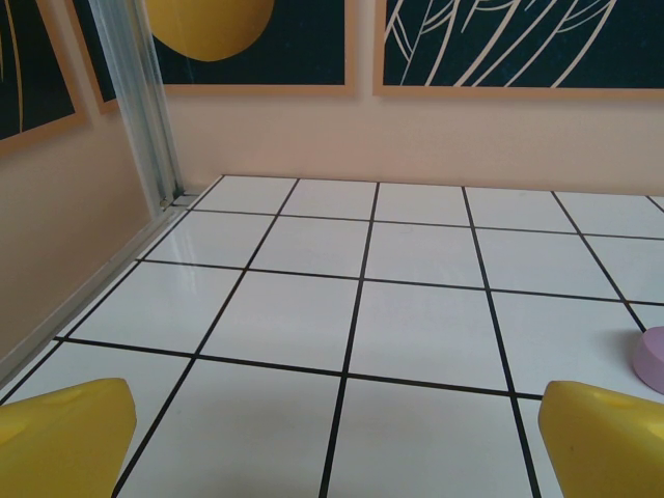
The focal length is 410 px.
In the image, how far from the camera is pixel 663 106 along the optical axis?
41.6 cm

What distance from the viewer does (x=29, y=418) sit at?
0.072 m

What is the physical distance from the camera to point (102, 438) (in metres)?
0.084

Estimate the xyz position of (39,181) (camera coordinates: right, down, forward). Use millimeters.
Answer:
(-257, -62, 360)

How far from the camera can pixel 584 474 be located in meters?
0.079

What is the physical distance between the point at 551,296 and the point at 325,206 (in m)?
0.238

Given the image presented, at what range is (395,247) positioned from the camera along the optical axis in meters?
0.379

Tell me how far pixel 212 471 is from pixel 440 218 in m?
0.314

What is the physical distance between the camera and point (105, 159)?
44.2 cm

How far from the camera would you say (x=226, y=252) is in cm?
37.7

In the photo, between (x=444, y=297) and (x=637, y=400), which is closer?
(x=637, y=400)

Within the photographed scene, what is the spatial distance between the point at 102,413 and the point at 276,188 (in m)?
0.427

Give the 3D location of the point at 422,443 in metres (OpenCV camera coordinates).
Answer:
(0.049, 0.102, 0.216)

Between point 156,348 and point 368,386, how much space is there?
0.146m

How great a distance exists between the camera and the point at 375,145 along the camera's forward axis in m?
0.485

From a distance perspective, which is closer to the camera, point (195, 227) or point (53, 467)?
point (53, 467)

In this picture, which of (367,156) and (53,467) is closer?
(53,467)

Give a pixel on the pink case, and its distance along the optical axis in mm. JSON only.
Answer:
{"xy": [652, 358], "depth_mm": 233}
